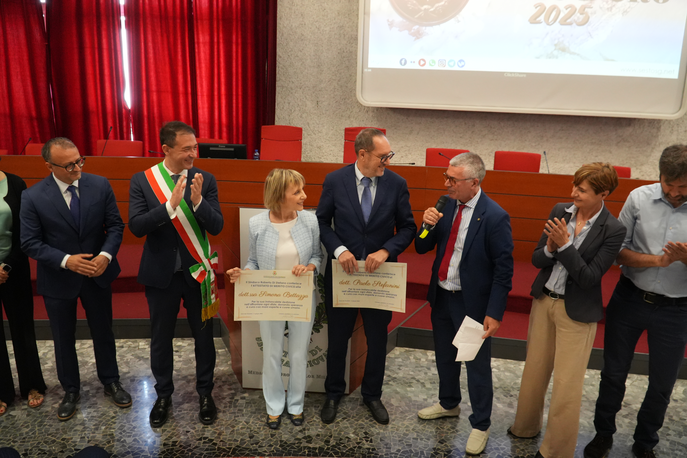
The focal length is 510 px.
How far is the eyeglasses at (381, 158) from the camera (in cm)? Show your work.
Edges: (365, 151), (395, 153)
Physical size ≈ 17.0 cm
Apparent size = √((395 − 365)² + (153 − 151)²) = 30 px
Depth = focal length × physical size ÷ apparent size = 510 × 17.0 ÷ 30 = 289.0 cm
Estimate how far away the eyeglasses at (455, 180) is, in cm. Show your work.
Edges: (442, 174), (472, 180)
Physical size ≈ 16.9 cm
Apparent size = √((472 − 442)² + (180 − 174)²) = 31 px
Depth = focal length × physical size ÷ apparent size = 510 × 16.9 ÷ 31 = 278.0 cm
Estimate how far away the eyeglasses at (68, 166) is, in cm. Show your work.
Edges: (53, 165), (86, 157)
Physical size ≈ 18.9 cm
Apparent size = √((86 − 53)² + (165 − 157)²) = 34 px
Depth = focal length × physical size ÷ apparent size = 510 × 18.9 ÷ 34 = 283.5 cm
